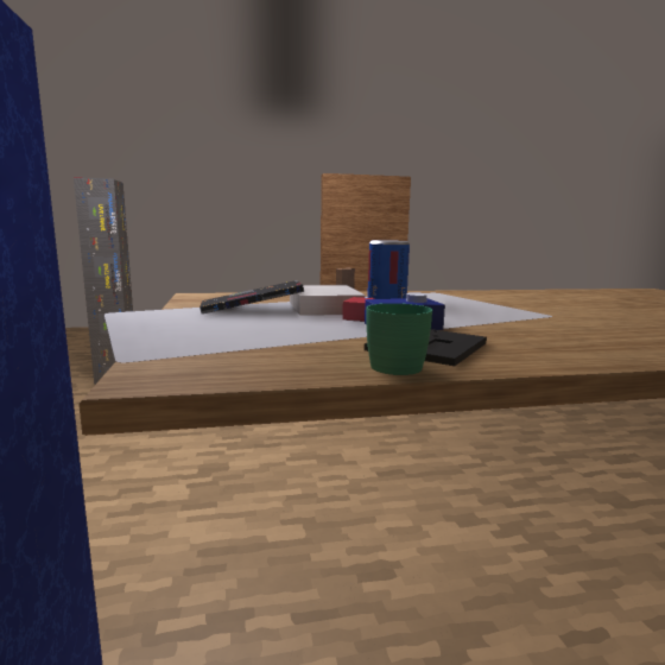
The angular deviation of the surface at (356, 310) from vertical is 0°.
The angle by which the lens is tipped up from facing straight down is 77°.
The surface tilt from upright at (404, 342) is 5°.
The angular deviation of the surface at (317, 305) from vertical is 0°.
